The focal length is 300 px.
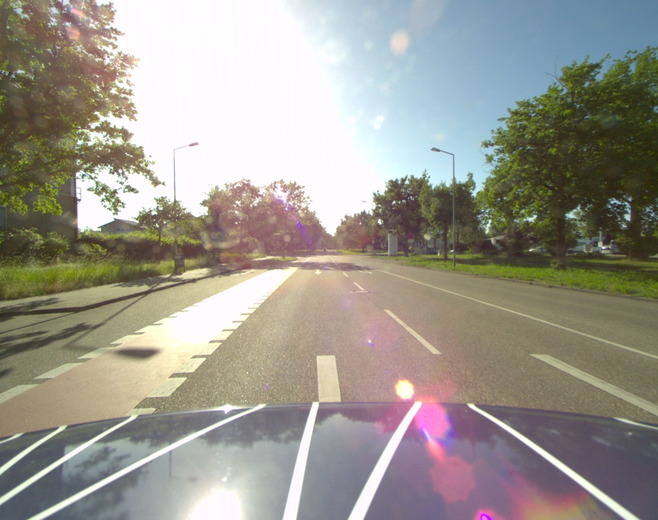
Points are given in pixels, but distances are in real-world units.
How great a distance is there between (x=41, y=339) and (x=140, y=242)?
2064 centimetres

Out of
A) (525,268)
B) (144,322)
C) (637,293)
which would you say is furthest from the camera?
(525,268)

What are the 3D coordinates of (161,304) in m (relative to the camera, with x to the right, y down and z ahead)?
(-5.43, 1.44, 9.53)

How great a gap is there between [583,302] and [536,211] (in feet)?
30.9

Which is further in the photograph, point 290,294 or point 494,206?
point 494,206

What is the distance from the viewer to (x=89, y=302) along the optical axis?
31.1 feet

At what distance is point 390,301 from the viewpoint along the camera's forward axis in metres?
9.33

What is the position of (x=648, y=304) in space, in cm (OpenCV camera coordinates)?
(938, 129, 938)

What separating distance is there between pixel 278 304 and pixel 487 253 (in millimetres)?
35740

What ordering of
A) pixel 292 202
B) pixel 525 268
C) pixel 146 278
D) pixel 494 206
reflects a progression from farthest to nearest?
pixel 292 202, pixel 525 268, pixel 494 206, pixel 146 278

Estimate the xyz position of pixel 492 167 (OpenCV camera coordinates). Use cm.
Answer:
(1001, -575, 1901)

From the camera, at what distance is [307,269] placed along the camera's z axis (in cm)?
2310

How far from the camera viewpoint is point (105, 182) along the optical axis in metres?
15.2

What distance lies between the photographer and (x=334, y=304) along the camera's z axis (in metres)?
8.91

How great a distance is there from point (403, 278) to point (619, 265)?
577 inches

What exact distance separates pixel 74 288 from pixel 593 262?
3033 cm

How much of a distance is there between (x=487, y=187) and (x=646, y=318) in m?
9.95

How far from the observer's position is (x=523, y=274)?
50.8ft

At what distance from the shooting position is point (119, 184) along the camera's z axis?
13.3 metres

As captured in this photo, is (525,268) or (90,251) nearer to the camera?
(525,268)

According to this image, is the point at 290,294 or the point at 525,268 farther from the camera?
the point at 525,268

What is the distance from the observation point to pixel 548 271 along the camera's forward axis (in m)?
16.2

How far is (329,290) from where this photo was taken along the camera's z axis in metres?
11.8
